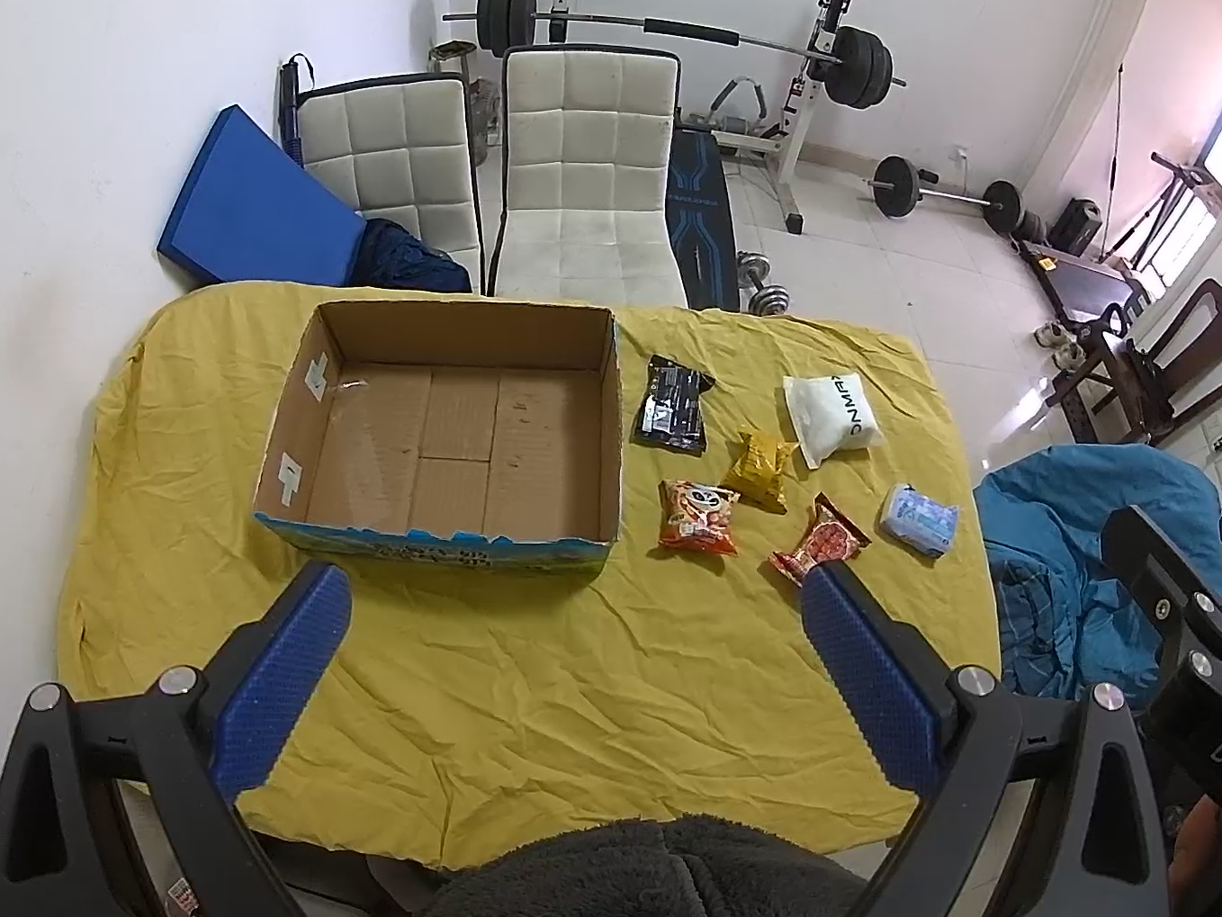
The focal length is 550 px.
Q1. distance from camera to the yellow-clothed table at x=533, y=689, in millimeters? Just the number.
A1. 455

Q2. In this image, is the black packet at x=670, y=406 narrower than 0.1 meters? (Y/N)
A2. Y

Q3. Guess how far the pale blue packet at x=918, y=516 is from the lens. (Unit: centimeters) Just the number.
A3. 51.9

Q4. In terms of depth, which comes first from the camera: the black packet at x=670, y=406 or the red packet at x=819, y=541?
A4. red packet

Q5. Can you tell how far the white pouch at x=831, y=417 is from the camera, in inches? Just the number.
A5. 22.8

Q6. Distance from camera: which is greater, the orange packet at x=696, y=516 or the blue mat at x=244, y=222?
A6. blue mat

